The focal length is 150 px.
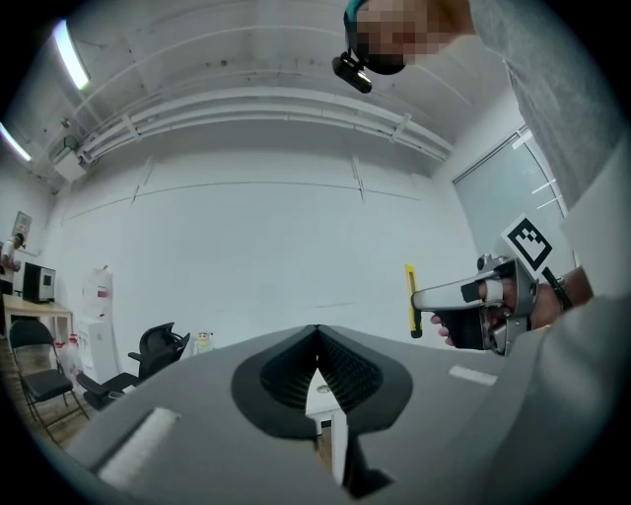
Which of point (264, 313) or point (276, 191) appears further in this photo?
point (276, 191)

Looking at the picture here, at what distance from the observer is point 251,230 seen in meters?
1.097

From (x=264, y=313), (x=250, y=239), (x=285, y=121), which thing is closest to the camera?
(x=264, y=313)

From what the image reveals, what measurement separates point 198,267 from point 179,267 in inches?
6.99

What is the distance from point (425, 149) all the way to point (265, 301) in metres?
2.351

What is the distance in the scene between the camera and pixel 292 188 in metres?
1.253

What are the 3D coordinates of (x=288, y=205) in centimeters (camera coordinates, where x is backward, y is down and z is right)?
(-120.3, -39.5, -22.3)

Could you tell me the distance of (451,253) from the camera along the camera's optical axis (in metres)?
1.406

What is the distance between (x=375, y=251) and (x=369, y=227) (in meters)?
0.222

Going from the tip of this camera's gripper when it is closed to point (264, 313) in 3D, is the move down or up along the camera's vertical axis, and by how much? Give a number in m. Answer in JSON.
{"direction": "down", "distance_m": 0.367}

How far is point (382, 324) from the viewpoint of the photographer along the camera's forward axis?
1.068 metres

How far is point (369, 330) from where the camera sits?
103.8 cm

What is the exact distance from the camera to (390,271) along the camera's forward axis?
3.942 ft

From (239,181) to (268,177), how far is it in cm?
27.4

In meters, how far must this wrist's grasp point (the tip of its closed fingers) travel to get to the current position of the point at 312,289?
0.972

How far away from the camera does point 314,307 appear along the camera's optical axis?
102.6cm

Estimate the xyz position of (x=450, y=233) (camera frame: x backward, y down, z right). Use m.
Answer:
(-1.485, -0.244, 1.699)

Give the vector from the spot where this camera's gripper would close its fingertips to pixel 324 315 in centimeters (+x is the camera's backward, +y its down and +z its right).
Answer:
(-91.3, 39.9, 6.3)

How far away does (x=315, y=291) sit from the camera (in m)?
1.057

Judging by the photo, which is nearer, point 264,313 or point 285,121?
point 264,313

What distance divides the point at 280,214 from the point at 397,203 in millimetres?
1211

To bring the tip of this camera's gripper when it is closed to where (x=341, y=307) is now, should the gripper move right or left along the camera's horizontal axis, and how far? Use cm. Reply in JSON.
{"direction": "right", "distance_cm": 18.9}

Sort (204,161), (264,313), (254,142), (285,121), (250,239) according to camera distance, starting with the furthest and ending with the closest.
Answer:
1. (285,121)
2. (254,142)
3. (204,161)
4. (250,239)
5. (264,313)

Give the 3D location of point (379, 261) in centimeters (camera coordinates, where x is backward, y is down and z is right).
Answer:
(-120.6, 7.9, 54.6)

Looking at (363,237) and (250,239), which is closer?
(250,239)

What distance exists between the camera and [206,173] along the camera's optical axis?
1.163 meters

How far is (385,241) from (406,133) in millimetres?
1299
